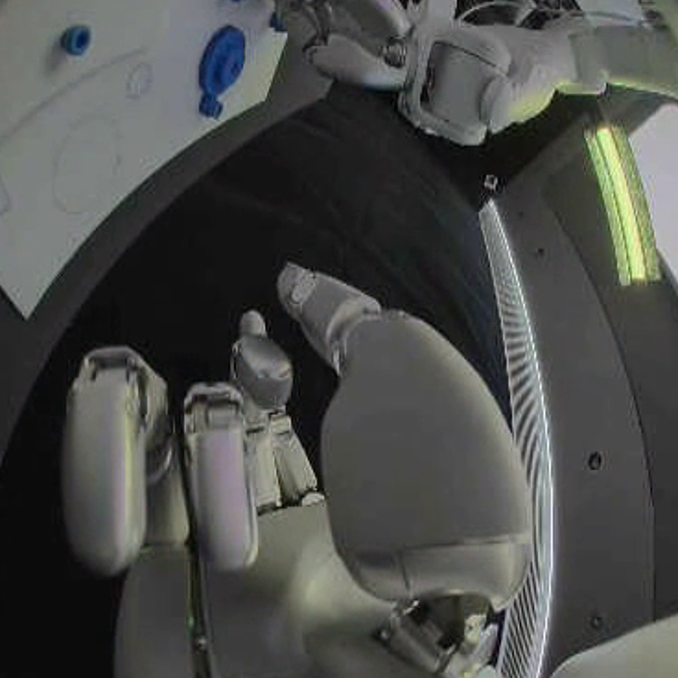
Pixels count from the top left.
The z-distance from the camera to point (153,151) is 17.5 cm.
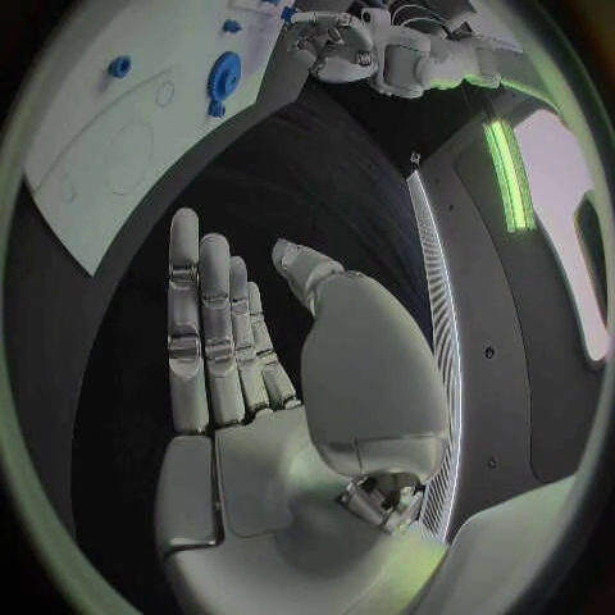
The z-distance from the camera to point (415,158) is 202.9 cm.
